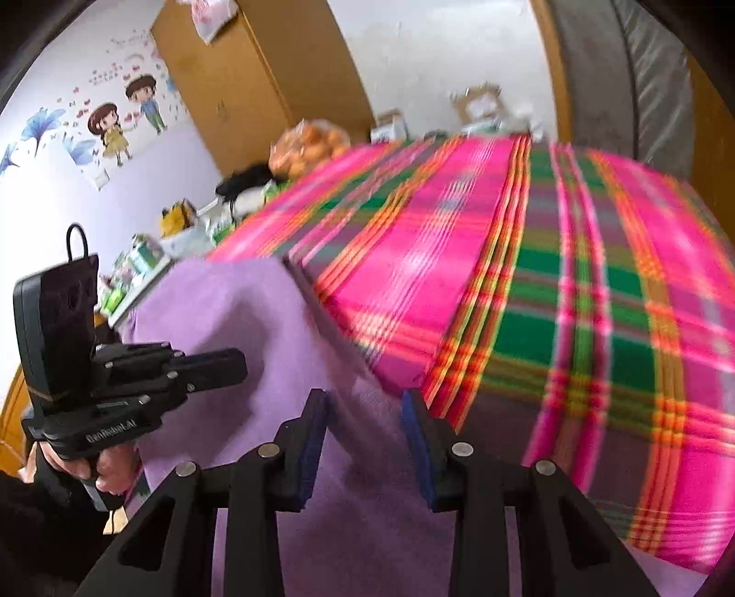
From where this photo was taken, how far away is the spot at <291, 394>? 14.8 cm
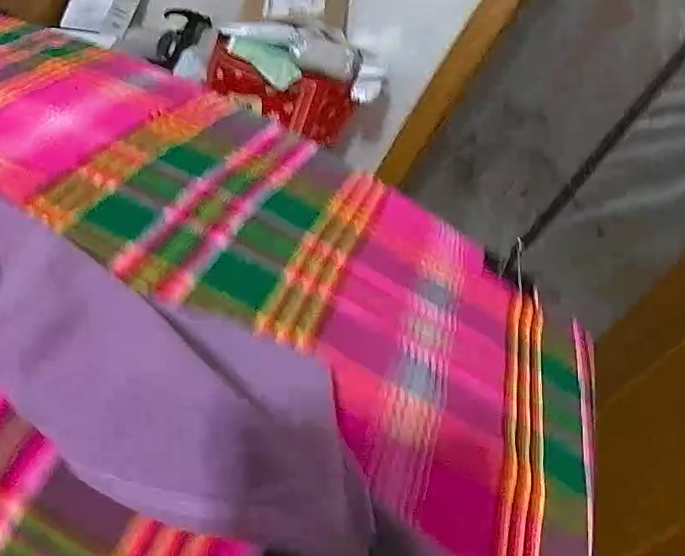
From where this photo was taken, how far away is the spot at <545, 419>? 28.8 cm
